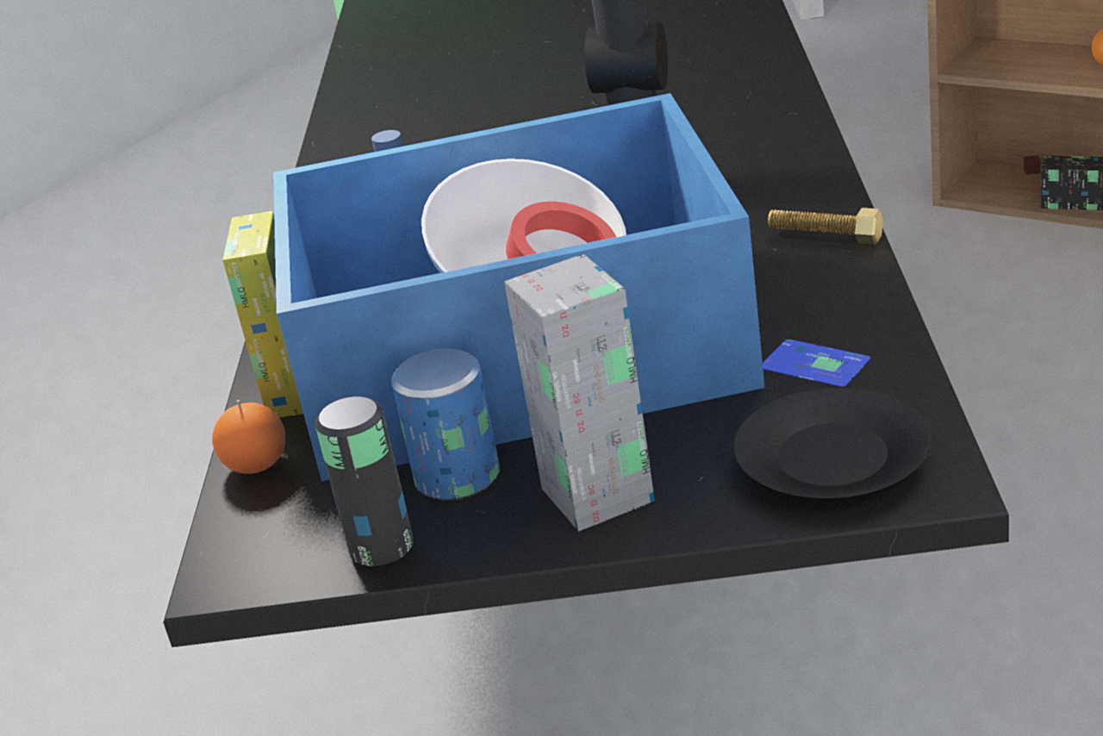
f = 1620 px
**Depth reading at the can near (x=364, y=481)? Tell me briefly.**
The depth of the can near (x=364, y=481) is 125 centimetres.

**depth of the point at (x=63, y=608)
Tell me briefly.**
The point at (x=63, y=608) sits 246 centimetres from the camera.

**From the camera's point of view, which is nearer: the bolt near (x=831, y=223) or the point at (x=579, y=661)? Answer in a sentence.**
From the camera's viewpoint, the closer of the bolt near (x=831, y=223) and the point at (x=579, y=661) is the bolt near (x=831, y=223).

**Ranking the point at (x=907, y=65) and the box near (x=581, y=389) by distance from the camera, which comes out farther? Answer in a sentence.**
From the camera's viewpoint, the farther of the point at (x=907, y=65) and the box near (x=581, y=389) is the point at (x=907, y=65).

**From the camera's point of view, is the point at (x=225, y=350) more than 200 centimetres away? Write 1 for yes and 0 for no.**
1

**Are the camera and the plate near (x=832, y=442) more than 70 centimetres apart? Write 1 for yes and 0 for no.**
1

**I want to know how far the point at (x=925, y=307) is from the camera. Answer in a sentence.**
The point at (x=925, y=307) appears at a camera distance of 285 centimetres.

